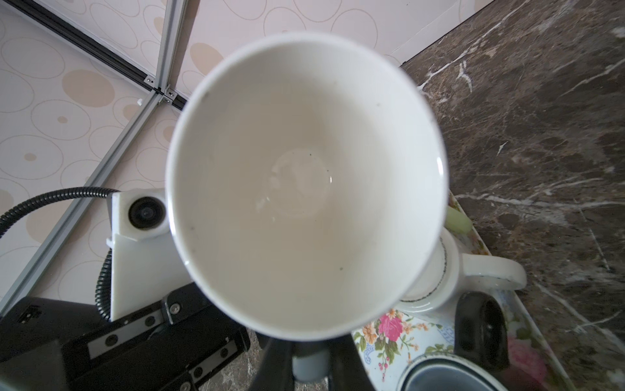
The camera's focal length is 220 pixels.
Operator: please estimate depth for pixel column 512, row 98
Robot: 26.8 centimetres
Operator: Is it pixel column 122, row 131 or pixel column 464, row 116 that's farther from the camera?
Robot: pixel column 122, row 131
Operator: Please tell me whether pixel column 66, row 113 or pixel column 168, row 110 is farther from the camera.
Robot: pixel column 168, row 110
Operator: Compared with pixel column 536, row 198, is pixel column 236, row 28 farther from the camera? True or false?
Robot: true
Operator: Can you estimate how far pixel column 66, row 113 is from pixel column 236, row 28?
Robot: 49.9 centimetres
